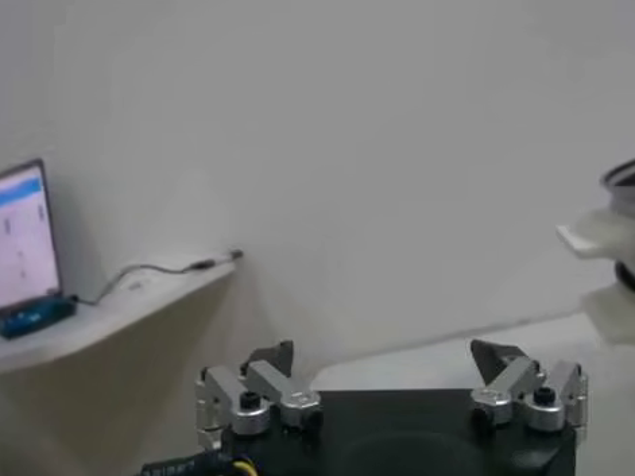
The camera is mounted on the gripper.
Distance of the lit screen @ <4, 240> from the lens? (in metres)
0.849 m

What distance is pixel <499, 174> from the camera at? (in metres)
0.625 m

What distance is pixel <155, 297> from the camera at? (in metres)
0.576 m

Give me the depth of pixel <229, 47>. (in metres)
0.717 m

